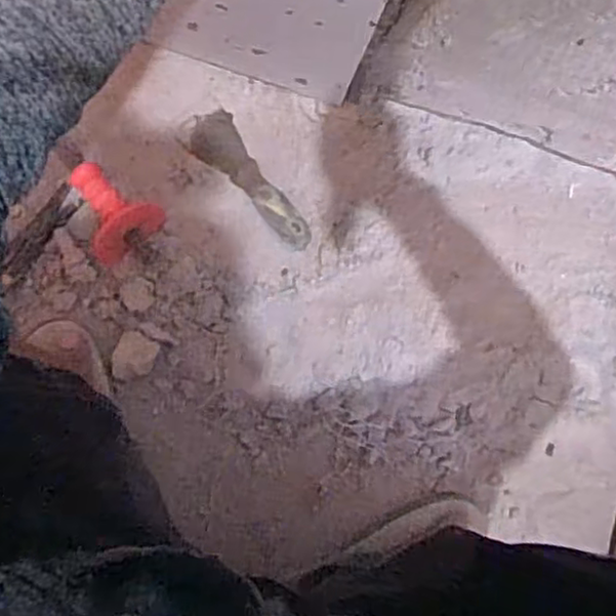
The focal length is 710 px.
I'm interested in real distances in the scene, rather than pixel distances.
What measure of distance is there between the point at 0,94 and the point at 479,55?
17.48 inches

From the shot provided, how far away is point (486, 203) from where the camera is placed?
2.672ft

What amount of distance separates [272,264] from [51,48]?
46.0cm

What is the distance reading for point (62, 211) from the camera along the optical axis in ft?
2.454

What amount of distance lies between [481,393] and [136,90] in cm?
50.6

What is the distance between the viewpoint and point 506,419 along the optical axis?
0.802m

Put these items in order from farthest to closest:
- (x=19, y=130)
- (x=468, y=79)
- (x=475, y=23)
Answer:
(x=468, y=79), (x=475, y=23), (x=19, y=130)

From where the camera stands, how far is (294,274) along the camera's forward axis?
2.510 ft

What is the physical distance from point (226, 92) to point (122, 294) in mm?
252

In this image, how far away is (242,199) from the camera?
75.8cm

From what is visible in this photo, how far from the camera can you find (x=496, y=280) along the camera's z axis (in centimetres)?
81.4

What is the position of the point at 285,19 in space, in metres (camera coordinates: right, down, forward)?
(-0.020, -0.254, 0.629)

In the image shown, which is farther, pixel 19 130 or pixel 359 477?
pixel 359 477

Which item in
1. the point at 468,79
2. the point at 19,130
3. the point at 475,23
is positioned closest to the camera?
the point at 19,130

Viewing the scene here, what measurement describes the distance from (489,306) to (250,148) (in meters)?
0.320

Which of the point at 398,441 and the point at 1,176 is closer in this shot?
the point at 1,176

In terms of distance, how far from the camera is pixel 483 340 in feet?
2.661

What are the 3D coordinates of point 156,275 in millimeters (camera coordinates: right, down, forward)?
(-159, -34, 744)

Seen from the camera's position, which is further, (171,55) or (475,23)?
(171,55)

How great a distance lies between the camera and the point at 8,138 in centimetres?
31.8

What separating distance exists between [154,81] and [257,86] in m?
0.114

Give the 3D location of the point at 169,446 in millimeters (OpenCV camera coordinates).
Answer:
(-146, 146, 753)

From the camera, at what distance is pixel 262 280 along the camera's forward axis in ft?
2.491
